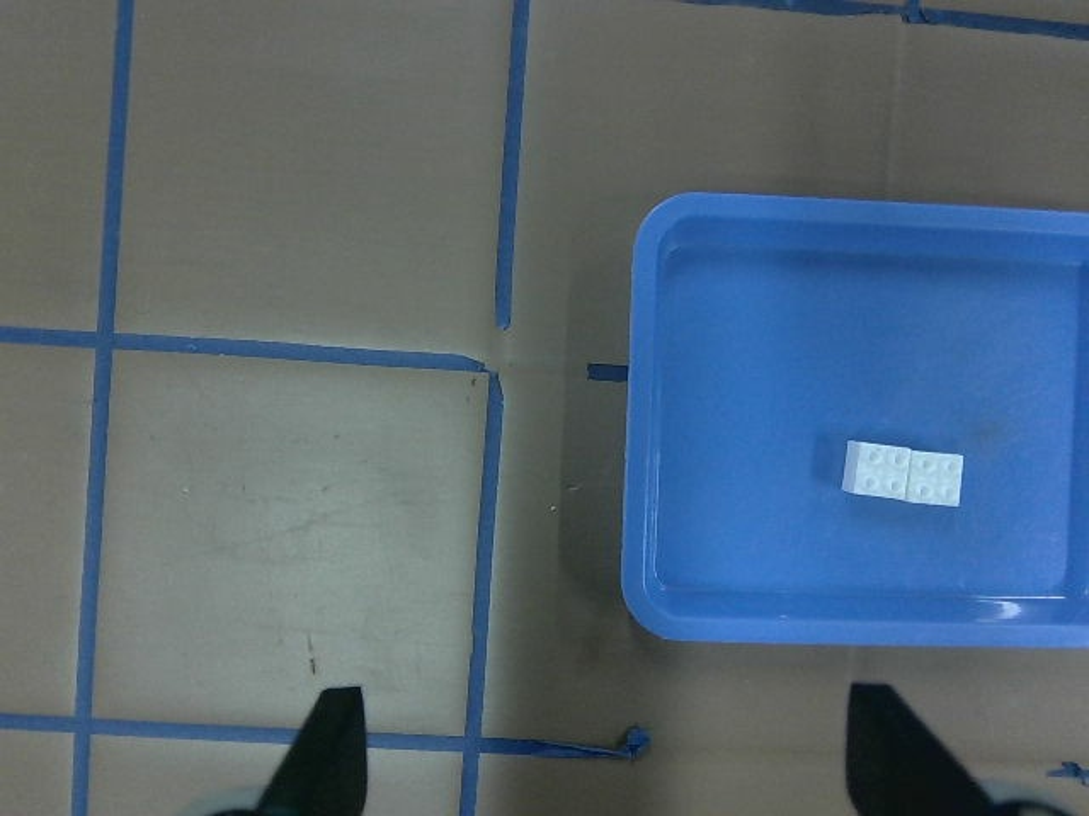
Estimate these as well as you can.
Operator: Compared with the white block located at (x=875, y=471), is the blue tray located at (x=803, y=327) down or up in the picture? Format: JSON
Robot: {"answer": "up"}
Operator: Looking at the gripper camera image, is the white block located at (x=875, y=471) wider than 2 centimeters? Format: JSON
Robot: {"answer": true}
Operator: Should the blue tray located at (x=803, y=327) be moved right or left so that it lands in the horizontal middle of the photo? Format: JSON
Robot: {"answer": "left"}
